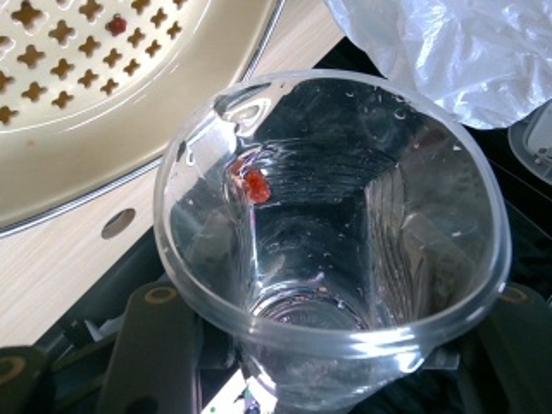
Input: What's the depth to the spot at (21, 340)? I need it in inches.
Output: 18.7 inches
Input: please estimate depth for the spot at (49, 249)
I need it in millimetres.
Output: 376 millimetres
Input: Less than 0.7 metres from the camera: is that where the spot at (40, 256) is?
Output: yep
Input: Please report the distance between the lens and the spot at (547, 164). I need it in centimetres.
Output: 28.7 centimetres
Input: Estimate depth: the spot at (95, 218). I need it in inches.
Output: 15.9 inches
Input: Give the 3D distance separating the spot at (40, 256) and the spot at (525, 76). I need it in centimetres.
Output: 42.6 centimetres
